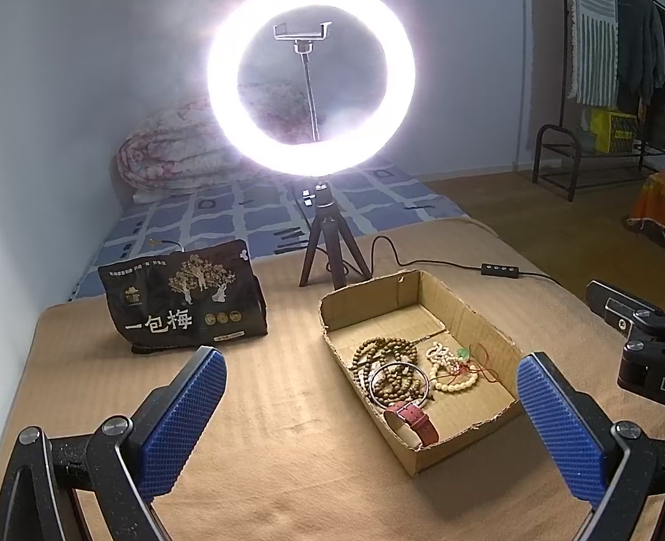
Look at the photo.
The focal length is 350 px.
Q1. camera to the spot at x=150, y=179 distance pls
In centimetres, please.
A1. 106.3 cm.

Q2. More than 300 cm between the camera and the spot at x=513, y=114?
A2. No.

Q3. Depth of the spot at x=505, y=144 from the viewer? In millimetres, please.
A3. 1936 mm.

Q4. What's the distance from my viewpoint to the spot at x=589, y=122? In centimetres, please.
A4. 159.9 cm.

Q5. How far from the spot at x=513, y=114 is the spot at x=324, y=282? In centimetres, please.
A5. 192.4 cm.

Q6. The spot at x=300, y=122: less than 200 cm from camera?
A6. Yes.

